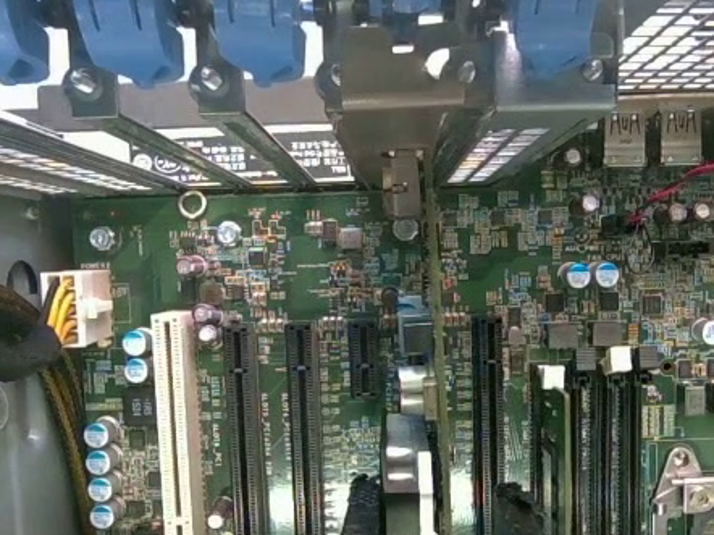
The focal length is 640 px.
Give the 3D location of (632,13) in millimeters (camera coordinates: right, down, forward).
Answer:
(50, -46, 114)

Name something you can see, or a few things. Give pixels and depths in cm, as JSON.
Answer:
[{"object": "silver bracket", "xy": [401, 91], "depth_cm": 10.2}, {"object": "motherboard", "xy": [571, 332], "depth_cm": 20.6}, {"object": "blue latches", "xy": [126, 16], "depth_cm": 9.1}]

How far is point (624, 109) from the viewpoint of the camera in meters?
0.19

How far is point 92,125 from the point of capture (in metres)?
0.11

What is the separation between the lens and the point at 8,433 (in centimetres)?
19.0

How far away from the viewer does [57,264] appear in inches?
8.70

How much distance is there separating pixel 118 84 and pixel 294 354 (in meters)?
0.12

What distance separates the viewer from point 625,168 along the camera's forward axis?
20.5 cm

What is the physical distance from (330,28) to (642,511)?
19.1 centimetres

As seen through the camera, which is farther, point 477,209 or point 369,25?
point 477,209

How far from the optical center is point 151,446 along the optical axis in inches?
8.56

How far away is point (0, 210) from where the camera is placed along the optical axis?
0.633ft

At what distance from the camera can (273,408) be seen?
0.21 meters

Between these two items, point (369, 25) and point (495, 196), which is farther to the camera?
point (495, 196)

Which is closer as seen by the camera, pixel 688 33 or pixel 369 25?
pixel 369 25

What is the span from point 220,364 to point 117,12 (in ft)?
0.47

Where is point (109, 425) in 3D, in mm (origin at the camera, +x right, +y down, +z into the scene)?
(-81, 52, 213)

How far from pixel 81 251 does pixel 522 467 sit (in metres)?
0.17
